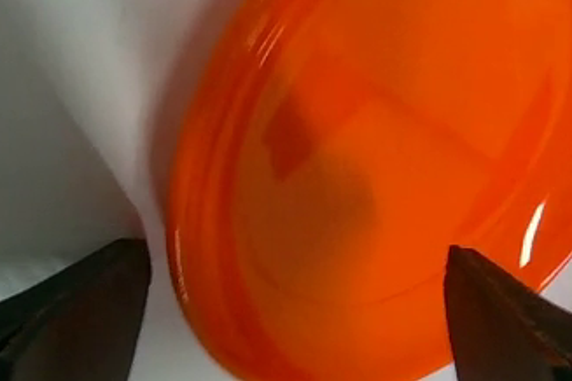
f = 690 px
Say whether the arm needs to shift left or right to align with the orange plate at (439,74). Right.
